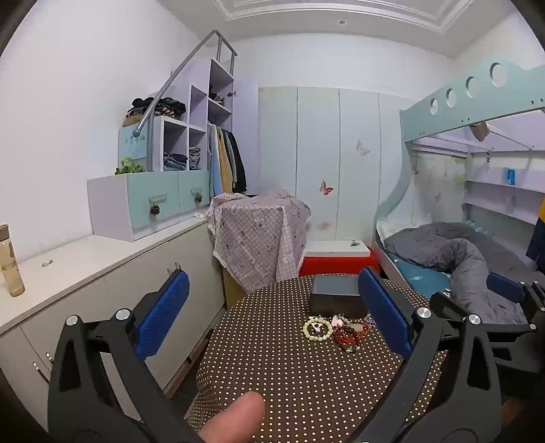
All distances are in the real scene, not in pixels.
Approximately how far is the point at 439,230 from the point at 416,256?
443mm

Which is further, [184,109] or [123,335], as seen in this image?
[184,109]

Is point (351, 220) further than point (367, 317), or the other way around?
point (351, 220)

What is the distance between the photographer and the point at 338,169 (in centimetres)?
181.4

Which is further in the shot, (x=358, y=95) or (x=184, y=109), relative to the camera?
(x=358, y=95)

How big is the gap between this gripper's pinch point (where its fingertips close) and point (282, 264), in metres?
1.085

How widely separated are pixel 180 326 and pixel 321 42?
2611mm

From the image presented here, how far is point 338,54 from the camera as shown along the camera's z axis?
1.602 metres

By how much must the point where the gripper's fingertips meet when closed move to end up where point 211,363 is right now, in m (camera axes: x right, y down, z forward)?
(-0.114, 0.243, 0.167)

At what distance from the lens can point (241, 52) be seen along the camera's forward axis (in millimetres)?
1739

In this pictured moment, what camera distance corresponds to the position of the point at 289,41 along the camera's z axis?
64.89 inches

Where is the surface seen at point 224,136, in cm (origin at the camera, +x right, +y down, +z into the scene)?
(-38.2, -58.5, 154.0)

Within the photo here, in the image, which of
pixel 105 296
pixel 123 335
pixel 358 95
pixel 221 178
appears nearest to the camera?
pixel 123 335

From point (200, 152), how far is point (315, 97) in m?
1.162

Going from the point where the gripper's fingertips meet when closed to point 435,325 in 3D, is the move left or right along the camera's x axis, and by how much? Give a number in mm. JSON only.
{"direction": "right", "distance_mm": 61}

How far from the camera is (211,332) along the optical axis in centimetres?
121.7

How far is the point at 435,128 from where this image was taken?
1058 mm

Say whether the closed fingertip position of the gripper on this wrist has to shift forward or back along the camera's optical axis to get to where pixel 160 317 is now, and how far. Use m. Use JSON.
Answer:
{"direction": "back", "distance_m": 0.055}

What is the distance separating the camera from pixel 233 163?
1.649 meters

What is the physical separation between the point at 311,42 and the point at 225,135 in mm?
1364

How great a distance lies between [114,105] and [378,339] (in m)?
1.556

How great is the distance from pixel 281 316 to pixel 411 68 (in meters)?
2.496

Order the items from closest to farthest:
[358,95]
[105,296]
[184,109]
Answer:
[105,296]
[184,109]
[358,95]

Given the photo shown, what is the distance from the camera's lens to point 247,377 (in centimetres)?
27.1

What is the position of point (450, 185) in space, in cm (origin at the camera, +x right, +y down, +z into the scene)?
(183.4, -26.6, 159.5)

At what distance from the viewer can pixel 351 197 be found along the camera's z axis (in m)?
1.837

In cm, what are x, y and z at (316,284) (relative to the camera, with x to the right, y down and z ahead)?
(10.1, 17.4, 47.4)
